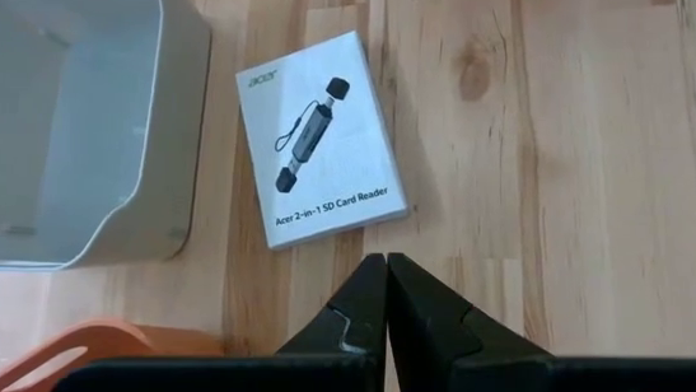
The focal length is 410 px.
Is the surface at (12, 161) nearer the camera than the surface at (509, 101), or is it the reverse? Tell me briefly. the surface at (509, 101)
Is the surface at (395, 70) nearer the camera than the surface at (582, 354), or is it the reverse? Tell me briefly. the surface at (582, 354)
Is the surface at (43, 9) nearer the camera than the surface at (237, 348), or is it the reverse? Tell me briefly. the surface at (237, 348)
Camera distance of the surface at (20, 382)? Tell me briefly. That's 22.3 cm.
Find the distance between the surface at (395, 70) and the surface at (582, 354). Tell me briefly. approx 19.4 cm
Any idea how far the surface at (237, 348) is from the surface at (509, 101)? Tell me briefly. It comes to 22.1 cm.
